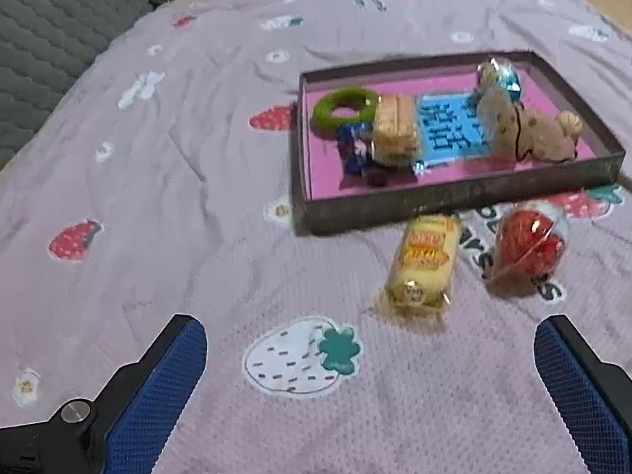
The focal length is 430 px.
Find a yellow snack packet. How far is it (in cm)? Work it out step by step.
Pixel: (424, 262)
Edges: (394, 259), (454, 271)
Size in the image = sqrt((454 - 394)^2 + (271 - 259)^2) = 61 px
Physical size: about 4.2 cm
Depth = focal length * physical size / size in the image = 430 * 4.2 / 61 = 29.6 cm
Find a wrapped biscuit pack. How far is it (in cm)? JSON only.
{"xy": [395, 133], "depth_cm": 35.9}
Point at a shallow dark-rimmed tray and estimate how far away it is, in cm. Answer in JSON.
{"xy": [454, 202], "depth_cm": 36.1}
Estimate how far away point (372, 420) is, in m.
0.23
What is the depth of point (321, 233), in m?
0.36
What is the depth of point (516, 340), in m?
0.26
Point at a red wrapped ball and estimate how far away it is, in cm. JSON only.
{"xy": [528, 245], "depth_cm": 27.2}
